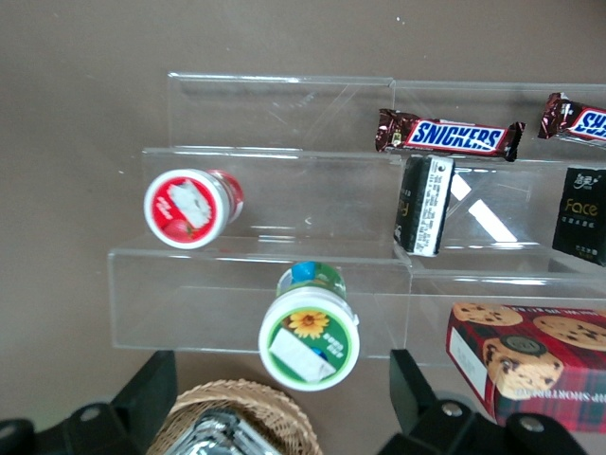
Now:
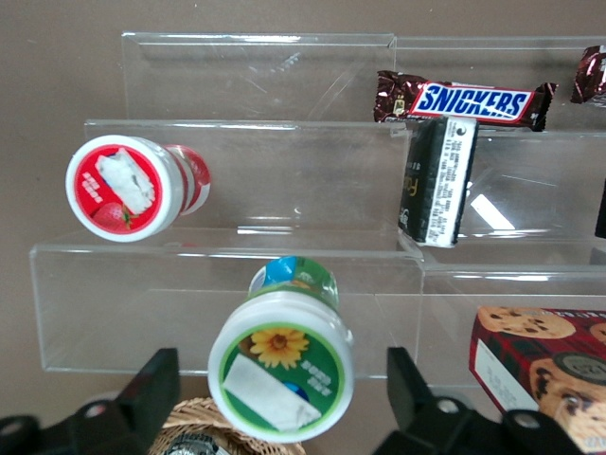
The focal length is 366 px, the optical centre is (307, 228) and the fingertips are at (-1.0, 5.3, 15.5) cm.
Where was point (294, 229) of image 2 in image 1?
[309, 239]
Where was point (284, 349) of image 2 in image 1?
[312, 325]
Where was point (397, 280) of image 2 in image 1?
[391, 281]
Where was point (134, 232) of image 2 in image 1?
[194, 241]
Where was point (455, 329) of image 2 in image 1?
[437, 321]
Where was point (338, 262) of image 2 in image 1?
[345, 266]
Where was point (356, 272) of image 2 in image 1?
[359, 275]
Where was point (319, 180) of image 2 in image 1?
[330, 200]
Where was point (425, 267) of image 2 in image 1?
[413, 272]
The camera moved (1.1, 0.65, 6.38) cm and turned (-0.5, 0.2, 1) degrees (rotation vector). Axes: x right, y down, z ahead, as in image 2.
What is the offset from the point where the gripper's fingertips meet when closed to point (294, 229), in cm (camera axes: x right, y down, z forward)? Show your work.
In image 1: (309, 239)
Lens distortion: small, but there's too little parallax to triangulate reliably
Depth ~ 34.4 cm
Right of the camera = (x - centre x) * depth / focal length = (294 - 307) * 34.4 / 366 = -1.2 cm
Down from the camera = (y - centre y) * depth / focal length = (229 - 228) * 34.4 / 366 = 0.1 cm
Offset = (right, down, depth) - fingertips = (-1.2, 0.1, 34.4) - (-1.0, 5.3, 15.5) = (-0.2, -5.2, 18.9) cm
Between the fingers? no
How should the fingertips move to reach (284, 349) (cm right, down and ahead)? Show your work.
In image 1: (312, 325)
Lens distortion: small
Without the rotation = (312, 325) rotated by (0.5, -0.2, -1) degrees = (312, 321)
Disparity in x = 312 - 284 = 28 px
Pixels from centre = 312 - 307 = 5 px
Depth = (focal length * move right - pixels from centre * move ahead) / disparity = (366 * 1.1 - 5 * 6.38) / 28 = (402.6 - 31.9) / 28 = 370.7 / 28 = 13.2 cm
Right of the camera = (x - centre x) * depth / focal length = (284 - 307) * 13.2 / 366 = -0.8 cm
Down from the camera = (y - centre y) * depth / focal length = (349 - 228) * 13.2 / 366 = 4.4 cm
Offset = (right, down, depth) - fingertips = (-0.8, 4.4, 13.2) - (-1.0, 5.3, 15.5) = (0.2, -0.9, -2.3) cm
Between the fingers? maybe
